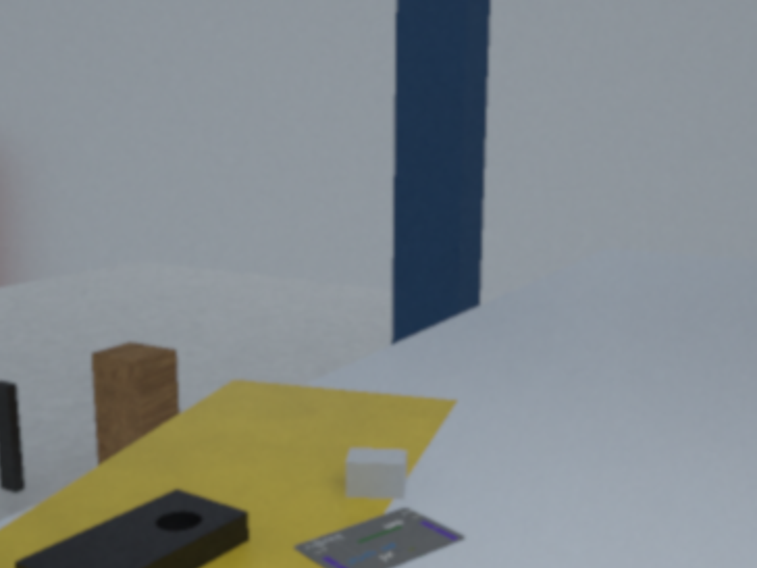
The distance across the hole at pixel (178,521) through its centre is 2.6 centimetres.
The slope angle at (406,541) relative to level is 0 degrees.
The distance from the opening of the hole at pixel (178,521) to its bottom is 0.8 centimetres.
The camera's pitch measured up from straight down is 80 degrees.
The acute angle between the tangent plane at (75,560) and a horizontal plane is 0 degrees.
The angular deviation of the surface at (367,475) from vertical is 0 degrees.
